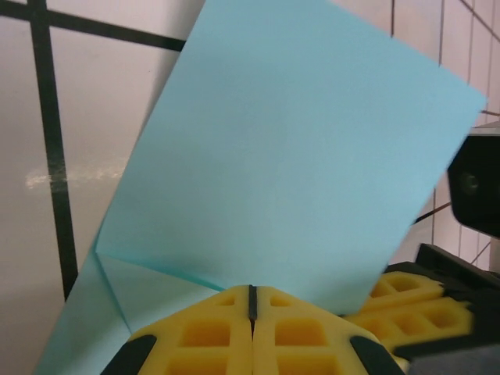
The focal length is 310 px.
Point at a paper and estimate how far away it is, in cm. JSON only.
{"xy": [298, 142], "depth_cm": 10.3}
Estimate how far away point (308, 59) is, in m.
0.099
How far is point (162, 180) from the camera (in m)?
0.097
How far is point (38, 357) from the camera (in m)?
0.080
